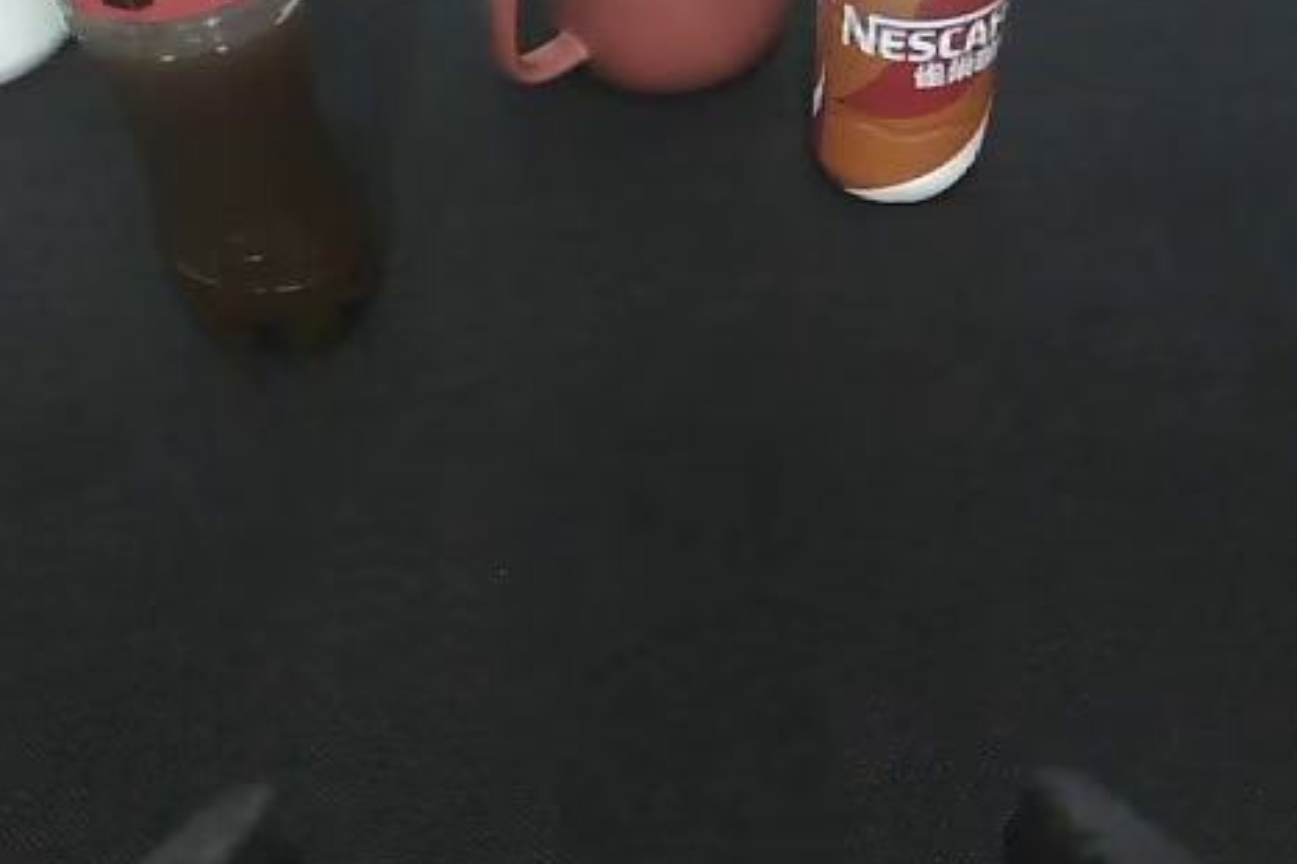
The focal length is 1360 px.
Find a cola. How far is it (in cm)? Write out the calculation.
Position in the image: (237, 176)
Edges: (144, 177), (329, 126)
Apparent span = √((329 − 144)² + (177 − 126)²) = 192 px
True span ≈ 4.6 cm
Depth = focal length × true span / apparent span = 1360 × 4.6 / 192 = 32.6 cm
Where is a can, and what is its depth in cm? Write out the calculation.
Position in the image: (912, 93)
Edges: (812, 94), (992, 94)
Apparent span = 992 − 812 = 180 px
True span ≈ 4.8 cm
Depth = focal length × true span / apparent span = 1360 × 4.8 / 180 = 36.3 cm
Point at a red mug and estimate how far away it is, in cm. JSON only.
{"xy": [645, 31], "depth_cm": 39.7}
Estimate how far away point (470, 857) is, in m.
0.271
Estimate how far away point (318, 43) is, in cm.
43.5
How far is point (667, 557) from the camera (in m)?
0.313
